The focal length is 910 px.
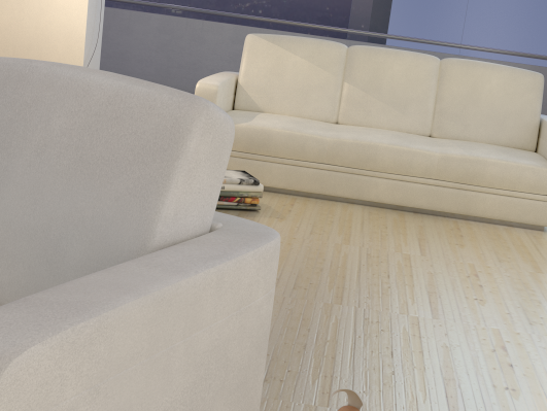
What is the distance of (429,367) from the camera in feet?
9.31

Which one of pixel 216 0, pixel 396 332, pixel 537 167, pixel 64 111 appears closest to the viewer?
pixel 64 111

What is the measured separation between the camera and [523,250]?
14.9 ft

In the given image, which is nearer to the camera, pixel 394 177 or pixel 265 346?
pixel 265 346

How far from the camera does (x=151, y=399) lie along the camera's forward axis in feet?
4.92

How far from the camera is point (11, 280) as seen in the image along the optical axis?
181 cm

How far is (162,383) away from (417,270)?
2540mm

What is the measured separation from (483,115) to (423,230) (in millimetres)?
1135

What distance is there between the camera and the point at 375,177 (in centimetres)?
507

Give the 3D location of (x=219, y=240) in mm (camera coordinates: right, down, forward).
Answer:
(-103, 68, 1775)

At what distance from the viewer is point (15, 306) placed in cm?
131

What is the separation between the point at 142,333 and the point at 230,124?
0.57m

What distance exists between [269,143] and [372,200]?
0.66 meters

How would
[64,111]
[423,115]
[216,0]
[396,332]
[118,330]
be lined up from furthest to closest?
[216,0] > [423,115] > [396,332] > [64,111] > [118,330]

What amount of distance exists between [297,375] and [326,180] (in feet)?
8.34

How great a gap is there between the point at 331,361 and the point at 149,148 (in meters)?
1.26

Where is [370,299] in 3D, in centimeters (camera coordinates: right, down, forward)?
(37, 36, 345)

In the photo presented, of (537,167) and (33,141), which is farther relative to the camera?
(537,167)

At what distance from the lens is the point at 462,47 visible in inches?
313

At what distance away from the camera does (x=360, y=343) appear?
297 centimetres

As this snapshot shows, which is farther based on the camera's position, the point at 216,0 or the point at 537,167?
the point at 216,0

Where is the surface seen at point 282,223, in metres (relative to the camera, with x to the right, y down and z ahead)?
(0.05, 0.09, 4.48)

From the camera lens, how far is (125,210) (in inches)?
68.2
